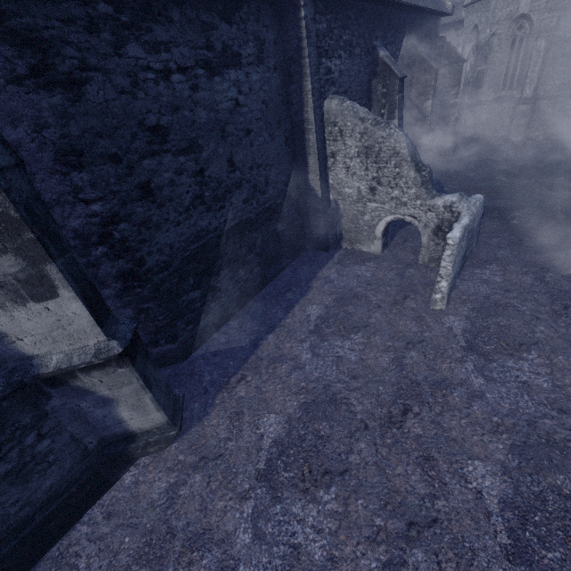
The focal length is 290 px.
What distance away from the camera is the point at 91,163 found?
459cm

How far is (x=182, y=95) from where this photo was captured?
554cm

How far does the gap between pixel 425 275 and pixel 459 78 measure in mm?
14614

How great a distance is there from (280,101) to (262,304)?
5652mm

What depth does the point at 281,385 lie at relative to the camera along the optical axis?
234 inches

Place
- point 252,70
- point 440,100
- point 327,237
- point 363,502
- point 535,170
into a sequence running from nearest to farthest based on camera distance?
point 363,502 < point 252,70 < point 327,237 < point 535,170 < point 440,100

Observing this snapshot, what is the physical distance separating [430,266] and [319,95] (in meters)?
5.87

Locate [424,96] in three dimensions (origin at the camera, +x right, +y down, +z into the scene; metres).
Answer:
(6.35, -8.64, 13.07)

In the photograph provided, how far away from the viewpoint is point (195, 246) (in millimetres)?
6539

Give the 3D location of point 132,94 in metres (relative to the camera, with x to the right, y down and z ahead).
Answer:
(-2.60, -3.25, 4.85)

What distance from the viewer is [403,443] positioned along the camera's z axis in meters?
4.64

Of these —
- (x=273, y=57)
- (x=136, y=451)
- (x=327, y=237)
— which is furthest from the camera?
(x=327, y=237)

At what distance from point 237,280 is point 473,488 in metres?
6.35

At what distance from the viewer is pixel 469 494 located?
13.0 feet

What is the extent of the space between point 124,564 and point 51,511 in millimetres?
1461

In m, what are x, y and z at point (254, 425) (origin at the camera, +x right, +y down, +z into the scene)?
(-0.57, 2.61, 5.33)

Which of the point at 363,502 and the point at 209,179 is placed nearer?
the point at 363,502

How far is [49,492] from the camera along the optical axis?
14.4 ft

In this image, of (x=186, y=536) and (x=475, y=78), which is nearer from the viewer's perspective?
(x=186, y=536)

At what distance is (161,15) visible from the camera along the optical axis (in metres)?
4.95

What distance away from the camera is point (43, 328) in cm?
376

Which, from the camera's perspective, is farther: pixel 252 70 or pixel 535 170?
pixel 535 170

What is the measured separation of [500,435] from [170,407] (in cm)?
558
